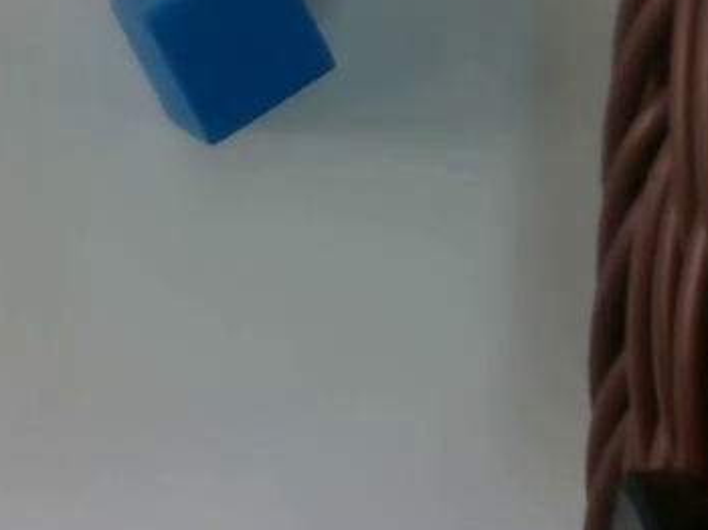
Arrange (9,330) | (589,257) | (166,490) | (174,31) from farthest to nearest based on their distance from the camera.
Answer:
(589,257)
(166,490)
(9,330)
(174,31)

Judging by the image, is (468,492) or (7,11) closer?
(7,11)

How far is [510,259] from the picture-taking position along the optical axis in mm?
303

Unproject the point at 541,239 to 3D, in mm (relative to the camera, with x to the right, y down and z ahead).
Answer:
(45, -6, 304)

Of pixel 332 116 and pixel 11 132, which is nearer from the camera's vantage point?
pixel 11 132

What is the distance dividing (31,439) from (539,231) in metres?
0.129

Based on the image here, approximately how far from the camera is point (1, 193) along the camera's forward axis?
0.251 metres

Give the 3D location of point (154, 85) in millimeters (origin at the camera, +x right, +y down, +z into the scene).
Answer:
(-41, -37, 255)

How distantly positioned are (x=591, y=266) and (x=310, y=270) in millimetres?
74

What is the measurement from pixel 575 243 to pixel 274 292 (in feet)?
0.256

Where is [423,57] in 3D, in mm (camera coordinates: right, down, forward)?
(16, -47, 281)

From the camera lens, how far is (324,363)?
0.290 meters

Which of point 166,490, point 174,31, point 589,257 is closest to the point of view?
point 174,31

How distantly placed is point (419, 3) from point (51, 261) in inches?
3.92

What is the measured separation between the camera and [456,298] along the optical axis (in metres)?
0.299

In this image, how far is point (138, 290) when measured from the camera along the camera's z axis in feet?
0.879

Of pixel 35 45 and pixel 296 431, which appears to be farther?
pixel 296 431

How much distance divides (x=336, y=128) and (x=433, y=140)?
0.025 meters

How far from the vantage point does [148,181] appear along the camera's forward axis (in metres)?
0.263

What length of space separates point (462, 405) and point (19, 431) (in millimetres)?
107

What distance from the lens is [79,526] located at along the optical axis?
0.276 metres

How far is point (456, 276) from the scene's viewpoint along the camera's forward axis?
29.8 centimetres

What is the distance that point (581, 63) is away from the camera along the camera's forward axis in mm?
297
